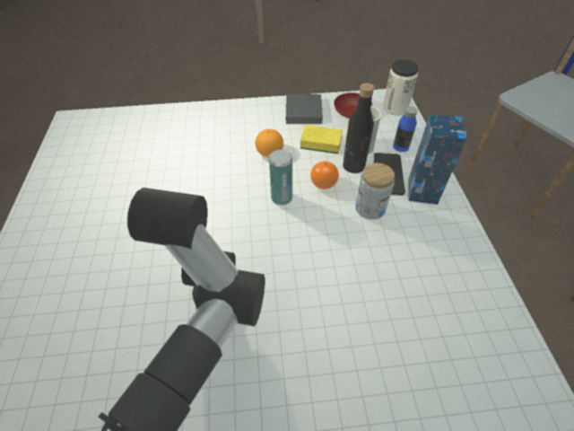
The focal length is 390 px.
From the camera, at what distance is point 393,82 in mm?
1077

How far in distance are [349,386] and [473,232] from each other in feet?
1.49

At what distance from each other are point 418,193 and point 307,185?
26.7 centimetres

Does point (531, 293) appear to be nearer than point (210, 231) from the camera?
No

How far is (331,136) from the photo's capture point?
1.04 metres

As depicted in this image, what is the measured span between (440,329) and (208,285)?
0.47 meters

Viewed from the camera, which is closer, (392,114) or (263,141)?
(263,141)

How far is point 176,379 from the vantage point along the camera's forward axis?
0.43 meters

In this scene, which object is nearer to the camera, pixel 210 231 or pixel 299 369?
pixel 299 369

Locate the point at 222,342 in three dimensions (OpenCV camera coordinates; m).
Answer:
(-0.080, 0.159, 0.482)

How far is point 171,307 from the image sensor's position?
0.76m

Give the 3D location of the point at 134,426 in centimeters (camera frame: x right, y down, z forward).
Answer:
(-15.4, 21.3, 39.1)

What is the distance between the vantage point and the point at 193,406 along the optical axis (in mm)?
644

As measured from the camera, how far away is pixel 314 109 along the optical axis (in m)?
1.13

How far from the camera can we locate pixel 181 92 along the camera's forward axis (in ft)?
8.50

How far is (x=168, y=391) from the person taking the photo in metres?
0.41

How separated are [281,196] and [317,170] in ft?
0.36
